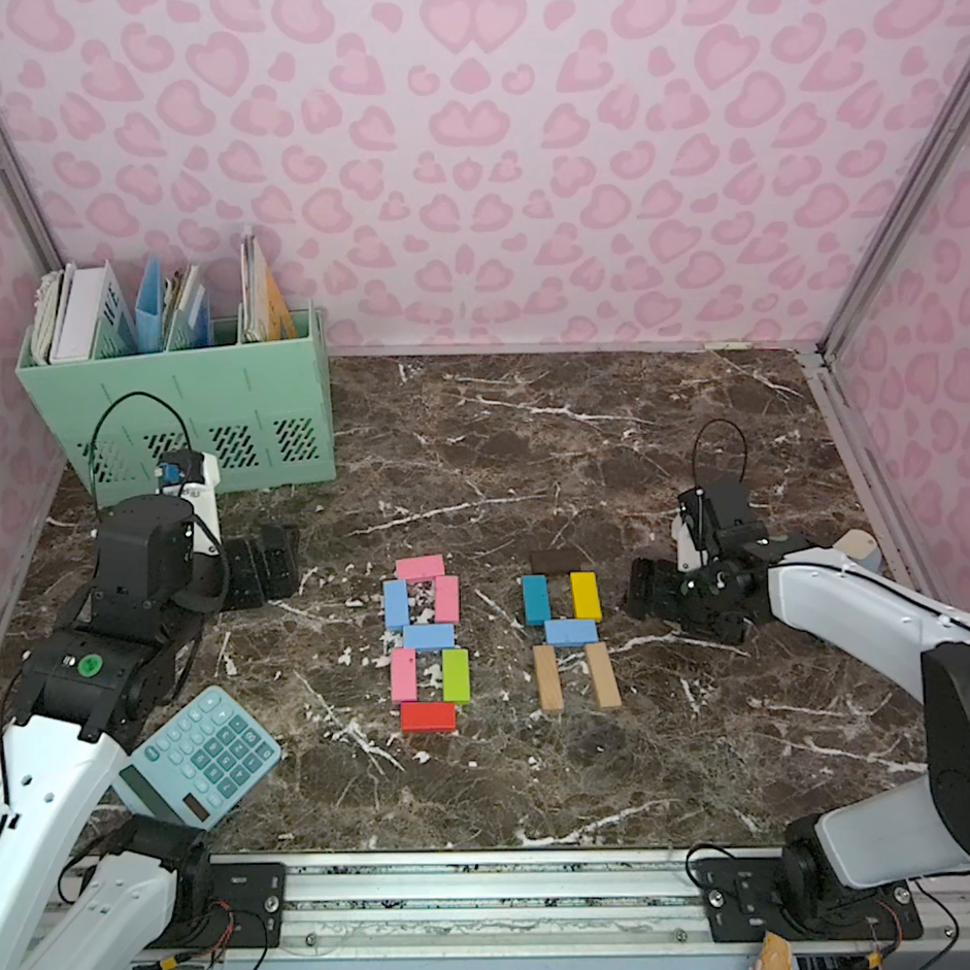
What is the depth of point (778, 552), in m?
0.669
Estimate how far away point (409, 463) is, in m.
1.102
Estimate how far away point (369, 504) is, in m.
1.060
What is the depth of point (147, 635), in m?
0.552
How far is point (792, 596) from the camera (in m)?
0.631
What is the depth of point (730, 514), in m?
0.749
